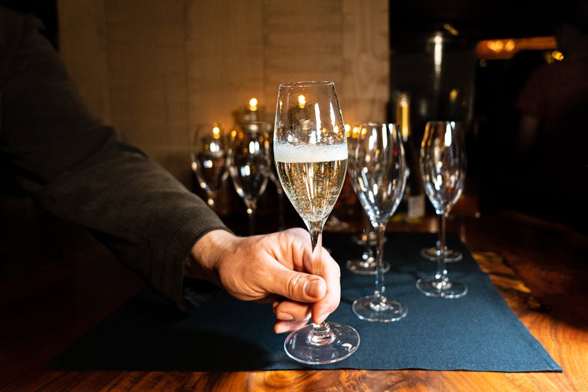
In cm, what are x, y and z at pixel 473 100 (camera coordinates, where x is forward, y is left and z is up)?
(198, -77, 41)

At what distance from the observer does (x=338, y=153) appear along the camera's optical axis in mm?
625

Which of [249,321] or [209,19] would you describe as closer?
[249,321]

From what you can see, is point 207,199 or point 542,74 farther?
point 542,74

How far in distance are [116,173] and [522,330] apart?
2.38ft

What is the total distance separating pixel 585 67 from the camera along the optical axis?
6.75 ft

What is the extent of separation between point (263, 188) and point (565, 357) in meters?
0.78

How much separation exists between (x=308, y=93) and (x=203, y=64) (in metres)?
1.59

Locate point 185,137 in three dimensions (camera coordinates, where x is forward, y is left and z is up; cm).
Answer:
(218, 51, 28)

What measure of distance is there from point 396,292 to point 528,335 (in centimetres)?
26

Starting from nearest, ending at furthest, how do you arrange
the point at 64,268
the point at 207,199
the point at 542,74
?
1. the point at 64,268
2. the point at 207,199
3. the point at 542,74

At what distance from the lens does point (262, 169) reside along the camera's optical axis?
1186 millimetres

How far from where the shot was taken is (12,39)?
3.18 feet

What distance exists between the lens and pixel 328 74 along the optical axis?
2037 millimetres

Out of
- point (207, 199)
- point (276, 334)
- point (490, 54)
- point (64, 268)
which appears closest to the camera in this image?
point (276, 334)

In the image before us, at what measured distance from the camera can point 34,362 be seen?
0.63 meters

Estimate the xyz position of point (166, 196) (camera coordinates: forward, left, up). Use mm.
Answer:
(799, 221, -1)

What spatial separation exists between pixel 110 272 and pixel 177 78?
1.32 meters

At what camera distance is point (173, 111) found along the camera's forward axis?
7.04ft

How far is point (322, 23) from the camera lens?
2004 mm

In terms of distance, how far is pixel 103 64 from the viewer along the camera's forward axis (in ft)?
7.02

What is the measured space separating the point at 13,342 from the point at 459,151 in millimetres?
866

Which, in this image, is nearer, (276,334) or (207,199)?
(276,334)
